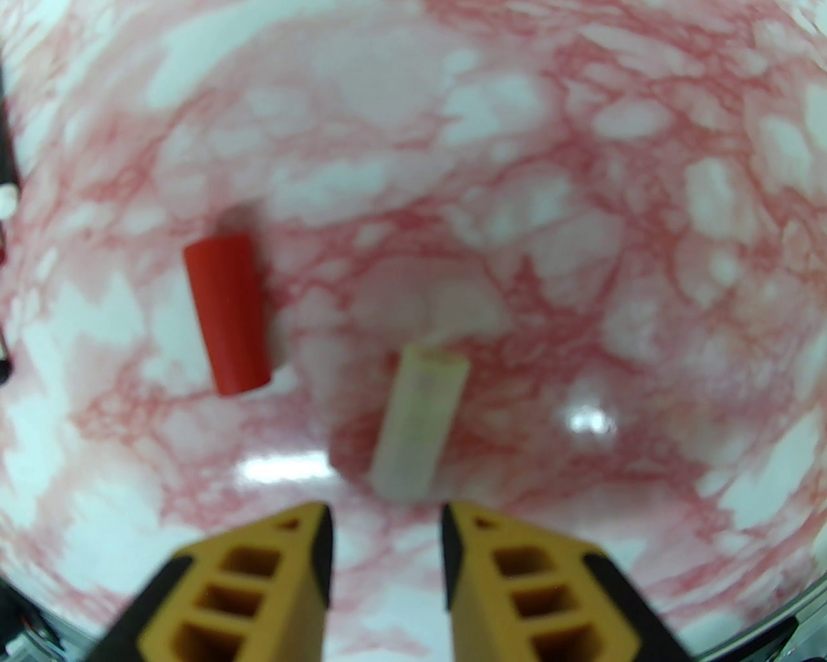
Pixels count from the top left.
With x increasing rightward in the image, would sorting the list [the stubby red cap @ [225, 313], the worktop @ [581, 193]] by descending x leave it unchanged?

no

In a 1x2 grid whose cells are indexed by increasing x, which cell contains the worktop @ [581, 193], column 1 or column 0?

column 1

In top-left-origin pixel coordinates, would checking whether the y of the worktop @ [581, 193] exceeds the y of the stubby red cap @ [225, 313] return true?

no

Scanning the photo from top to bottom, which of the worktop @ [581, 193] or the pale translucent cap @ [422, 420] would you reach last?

the pale translucent cap

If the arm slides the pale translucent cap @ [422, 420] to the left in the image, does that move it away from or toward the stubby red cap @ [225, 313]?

toward

